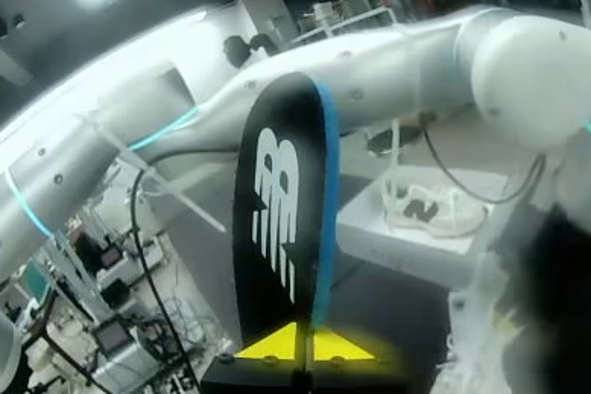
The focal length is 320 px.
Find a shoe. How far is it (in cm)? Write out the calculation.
Location: (438, 210)
Edge pixels: (429, 234), (437, 186)
Span in pixels = sqrt((437 - 429)**2 + (234 - 186)**2) = 49 px
True span ~ 11.8 cm
Depth = focal length * true span / span in pixels = 320 * 11.8 / 49 = 77.1 cm
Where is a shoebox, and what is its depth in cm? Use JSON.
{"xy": [442, 260], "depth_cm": 56.6}
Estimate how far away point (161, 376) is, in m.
1.68
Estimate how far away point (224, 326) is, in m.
0.78
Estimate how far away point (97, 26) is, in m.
3.30
